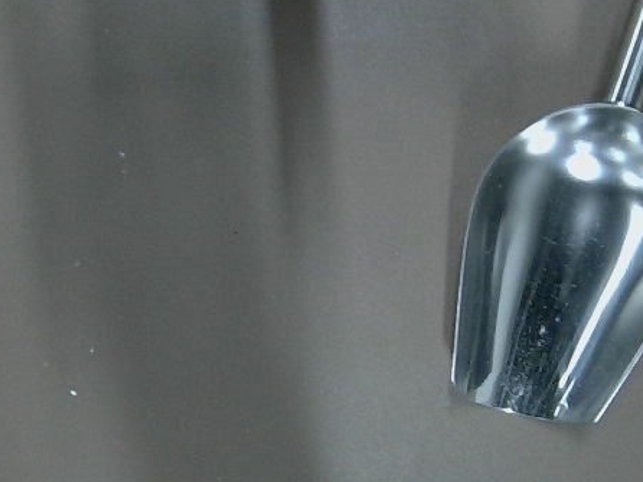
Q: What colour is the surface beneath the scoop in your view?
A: Greyish brown
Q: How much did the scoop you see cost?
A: I can't tell its price from the picture.
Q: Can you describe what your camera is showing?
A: A shiny metal scoop lies at the right side of a plain grey-brown surface that has a few small pale specks and soft shadows on it.
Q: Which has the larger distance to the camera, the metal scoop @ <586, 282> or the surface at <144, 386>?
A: surface at <144, 386>
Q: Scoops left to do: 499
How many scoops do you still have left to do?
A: I have 499 scoops left to do.
